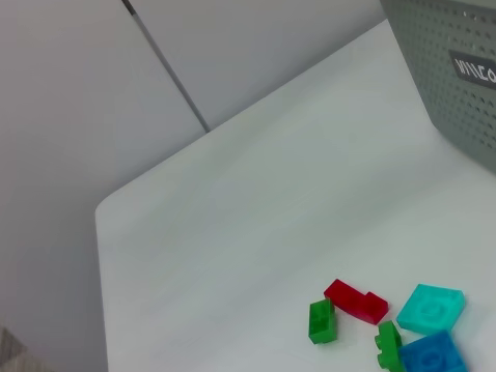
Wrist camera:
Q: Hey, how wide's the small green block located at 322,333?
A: The real width of the small green block located at 322,333 is roughly 1.8cm.
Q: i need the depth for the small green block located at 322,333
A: Relative to the camera, the small green block located at 322,333 sits at a depth of 42.1cm.
